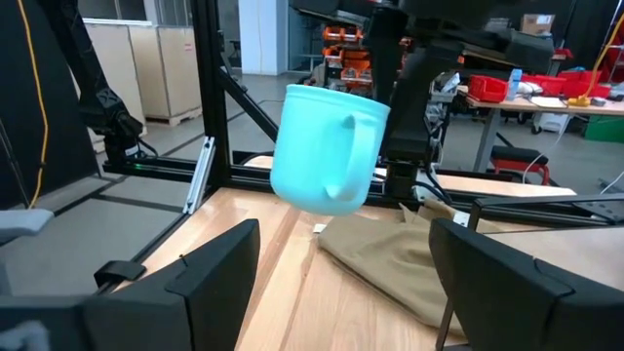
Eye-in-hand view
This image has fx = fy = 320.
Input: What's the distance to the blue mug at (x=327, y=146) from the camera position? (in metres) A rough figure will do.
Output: 0.23 metres
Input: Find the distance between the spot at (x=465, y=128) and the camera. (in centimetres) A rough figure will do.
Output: 384 centimetres
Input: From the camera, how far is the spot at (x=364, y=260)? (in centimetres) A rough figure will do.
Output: 44 centimetres
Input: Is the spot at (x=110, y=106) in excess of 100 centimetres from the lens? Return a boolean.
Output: False
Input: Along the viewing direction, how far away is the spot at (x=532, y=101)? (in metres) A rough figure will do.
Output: 1.91 metres
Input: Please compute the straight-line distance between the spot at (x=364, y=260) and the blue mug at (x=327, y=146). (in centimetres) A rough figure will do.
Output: 26 centimetres
